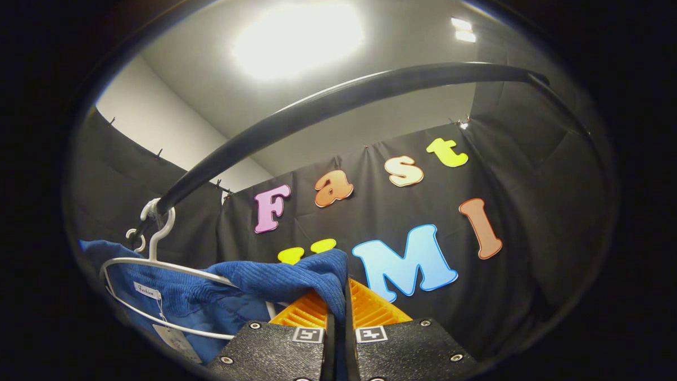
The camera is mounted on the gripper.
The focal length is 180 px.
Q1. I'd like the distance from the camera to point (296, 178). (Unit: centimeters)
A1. It's roughly 117.0 centimeters from the lens.

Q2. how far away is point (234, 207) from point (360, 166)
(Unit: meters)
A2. My estimate is 0.948 meters.

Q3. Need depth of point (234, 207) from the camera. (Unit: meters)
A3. That's 1.163 meters.

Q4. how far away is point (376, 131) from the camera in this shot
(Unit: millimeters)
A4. Somewhere near 2439 millimeters.

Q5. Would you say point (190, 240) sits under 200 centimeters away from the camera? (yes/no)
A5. yes

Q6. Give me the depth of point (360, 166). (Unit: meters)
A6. Somewhere near 1.051 meters.

